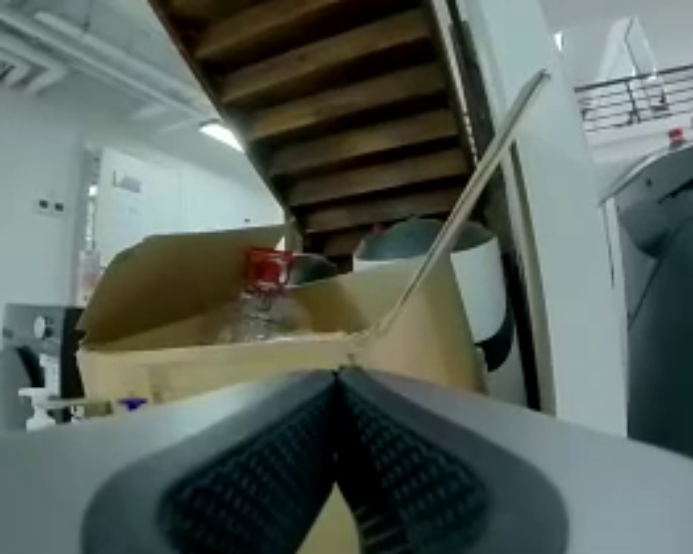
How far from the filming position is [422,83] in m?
1.698

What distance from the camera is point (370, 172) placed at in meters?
2.259

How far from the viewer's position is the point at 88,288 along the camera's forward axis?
1.135 m

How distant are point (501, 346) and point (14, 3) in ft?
9.077

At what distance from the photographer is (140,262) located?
0.576 meters

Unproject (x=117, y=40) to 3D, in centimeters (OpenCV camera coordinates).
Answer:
(-139.8, -135.0, 189.9)

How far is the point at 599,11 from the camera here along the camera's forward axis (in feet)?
13.953

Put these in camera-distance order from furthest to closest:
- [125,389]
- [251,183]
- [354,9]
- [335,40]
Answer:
1. [251,183]
2. [335,40]
3. [354,9]
4. [125,389]

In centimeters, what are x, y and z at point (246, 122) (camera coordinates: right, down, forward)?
(-57.3, -85.5, 208.7)

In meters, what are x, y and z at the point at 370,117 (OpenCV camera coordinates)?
(0.128, -0.829, 1.966)

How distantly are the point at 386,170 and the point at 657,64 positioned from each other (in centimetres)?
537.1

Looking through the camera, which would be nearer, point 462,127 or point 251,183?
point 462,127

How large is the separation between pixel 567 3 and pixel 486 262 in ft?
18.124

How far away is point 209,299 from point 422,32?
4.542 ft

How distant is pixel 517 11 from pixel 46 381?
1.425 meters

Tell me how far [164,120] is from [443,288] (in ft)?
9.875

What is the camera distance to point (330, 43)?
5.366 feet

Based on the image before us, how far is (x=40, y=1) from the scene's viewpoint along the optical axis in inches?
58.08

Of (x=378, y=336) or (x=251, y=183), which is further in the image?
(x=251, y=183)

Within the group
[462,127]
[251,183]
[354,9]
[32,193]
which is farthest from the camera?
[251,183]

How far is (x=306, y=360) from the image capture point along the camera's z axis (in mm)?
372

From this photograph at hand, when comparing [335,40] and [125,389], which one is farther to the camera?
[335,40]

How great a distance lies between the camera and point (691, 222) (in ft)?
1.730
